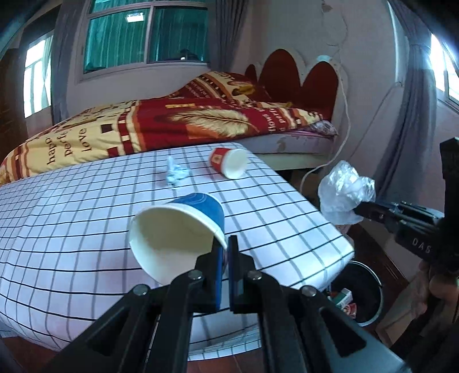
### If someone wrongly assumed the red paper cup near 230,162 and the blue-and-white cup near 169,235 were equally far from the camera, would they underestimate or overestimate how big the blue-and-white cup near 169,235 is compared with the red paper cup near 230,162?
overestimate

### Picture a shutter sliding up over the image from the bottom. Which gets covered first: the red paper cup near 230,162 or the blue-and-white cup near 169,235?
the blue-and-white cup

